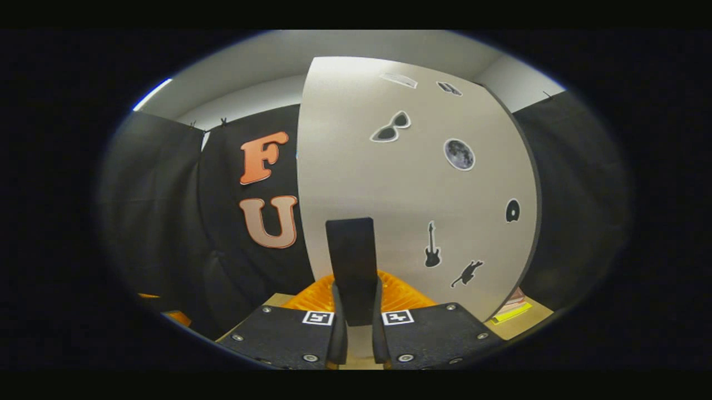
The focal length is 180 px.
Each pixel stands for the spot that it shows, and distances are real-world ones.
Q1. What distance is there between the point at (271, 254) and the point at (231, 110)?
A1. ~51.1 in

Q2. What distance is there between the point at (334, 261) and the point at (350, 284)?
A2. ~0.9 in

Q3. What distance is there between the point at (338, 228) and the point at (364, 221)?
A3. ~0.7 in

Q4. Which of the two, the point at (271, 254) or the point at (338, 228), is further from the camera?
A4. The point at (271, 254)

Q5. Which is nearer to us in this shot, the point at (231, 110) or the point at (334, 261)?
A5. The point at (334, 261)

